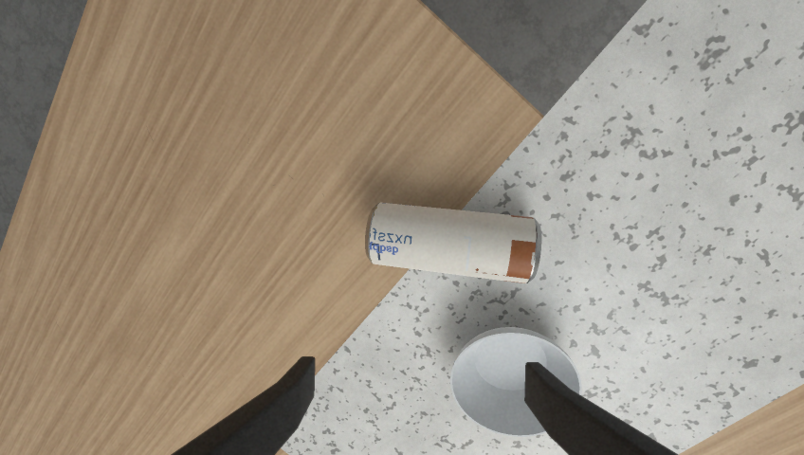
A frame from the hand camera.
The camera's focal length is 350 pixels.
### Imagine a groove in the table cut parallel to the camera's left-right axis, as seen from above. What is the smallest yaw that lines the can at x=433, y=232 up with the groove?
3°.

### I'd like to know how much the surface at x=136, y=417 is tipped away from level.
0°.

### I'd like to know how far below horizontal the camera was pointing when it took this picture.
69°.

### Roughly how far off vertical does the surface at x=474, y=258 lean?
86°.

